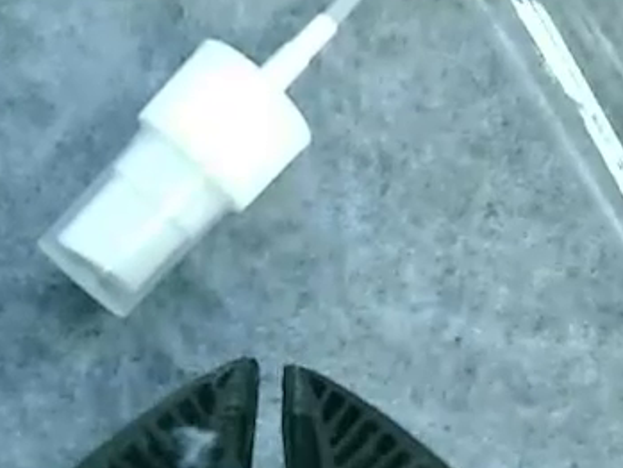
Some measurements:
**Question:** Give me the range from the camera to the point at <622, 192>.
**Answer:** Around 145 mm.

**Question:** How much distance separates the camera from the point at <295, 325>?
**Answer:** Around 132 mm.

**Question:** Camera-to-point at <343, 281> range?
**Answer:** Around 134 mm.

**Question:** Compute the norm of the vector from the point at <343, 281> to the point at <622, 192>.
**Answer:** Around 54 mm.

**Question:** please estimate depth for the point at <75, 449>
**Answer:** Around 124 mm.

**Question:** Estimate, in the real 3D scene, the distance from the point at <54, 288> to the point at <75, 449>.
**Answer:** Around 25 mm.

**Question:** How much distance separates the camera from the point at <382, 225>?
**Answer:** Around 136 mm.

